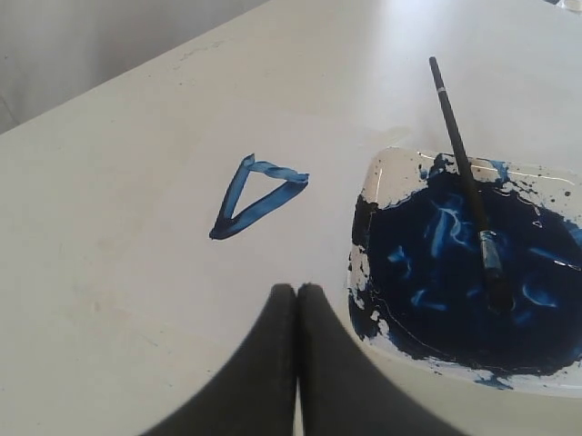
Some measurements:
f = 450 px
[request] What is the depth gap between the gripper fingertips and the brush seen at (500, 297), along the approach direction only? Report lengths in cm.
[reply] 24.0 centimetres
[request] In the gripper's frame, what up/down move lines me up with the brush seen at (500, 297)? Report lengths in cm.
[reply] 14.9 centimetres down
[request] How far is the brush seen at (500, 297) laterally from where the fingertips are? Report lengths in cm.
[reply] 18.4 centimetres right
